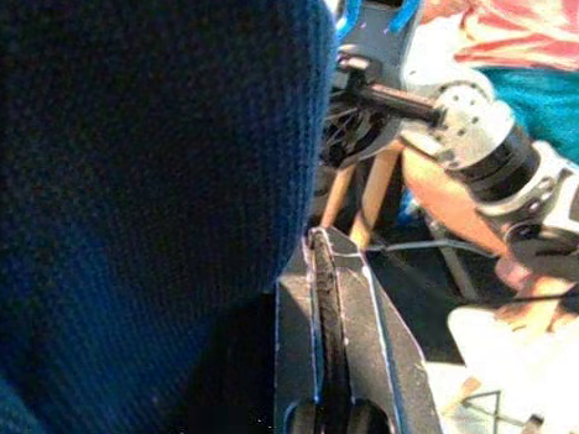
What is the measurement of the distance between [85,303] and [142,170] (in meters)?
0.018

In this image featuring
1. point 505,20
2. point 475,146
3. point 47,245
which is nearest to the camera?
point 47,245

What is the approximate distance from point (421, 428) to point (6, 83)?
0.064m

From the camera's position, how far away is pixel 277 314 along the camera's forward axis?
7.1cm

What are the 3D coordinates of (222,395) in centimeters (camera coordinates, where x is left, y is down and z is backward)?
(0.9, 2.3, -6.6)

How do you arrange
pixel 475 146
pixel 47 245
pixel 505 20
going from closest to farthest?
pixel 47 245
pixel 475 146
pixel 505 20

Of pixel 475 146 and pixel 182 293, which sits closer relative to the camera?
pixel 182 293

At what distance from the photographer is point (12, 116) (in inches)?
2.19

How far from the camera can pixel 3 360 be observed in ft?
0.202

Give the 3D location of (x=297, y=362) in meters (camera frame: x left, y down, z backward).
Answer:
(-0.001, 0.019, -0.067)

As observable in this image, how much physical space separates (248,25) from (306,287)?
3.7cm

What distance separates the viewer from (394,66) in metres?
0.277

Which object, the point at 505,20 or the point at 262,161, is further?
the point at 505,20

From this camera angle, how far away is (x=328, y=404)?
6.9cm

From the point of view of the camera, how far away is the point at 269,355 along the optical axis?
68mm

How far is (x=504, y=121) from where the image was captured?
0.326 m

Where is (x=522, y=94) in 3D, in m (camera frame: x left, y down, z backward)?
(-0.461, -0.243, -1.011)

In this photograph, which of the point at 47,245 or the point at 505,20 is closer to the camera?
the point at 47,245

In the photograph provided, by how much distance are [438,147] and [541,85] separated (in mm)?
817

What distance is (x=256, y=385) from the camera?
67 mm

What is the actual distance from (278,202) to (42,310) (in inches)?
1.24

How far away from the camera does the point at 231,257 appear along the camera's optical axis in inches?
2.72

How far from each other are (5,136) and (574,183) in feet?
1.237
